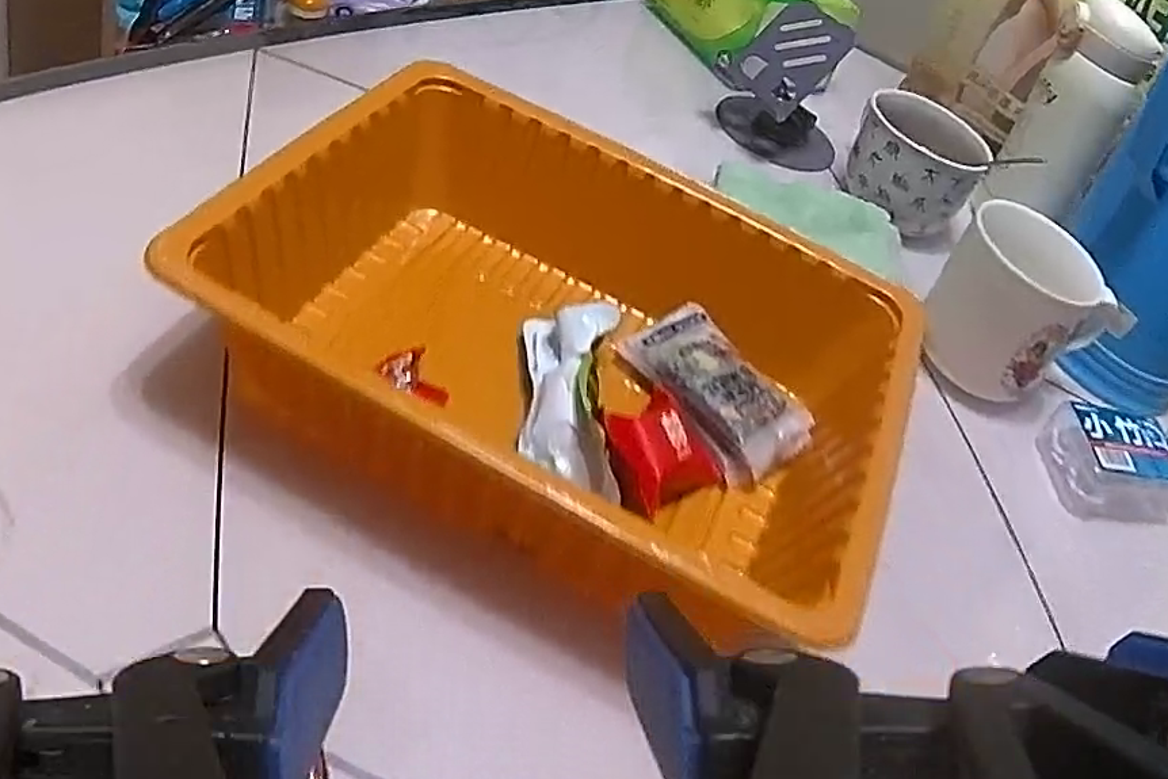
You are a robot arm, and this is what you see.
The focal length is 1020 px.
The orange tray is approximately 10.8 inches in width.
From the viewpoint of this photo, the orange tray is 20.1 inches away.
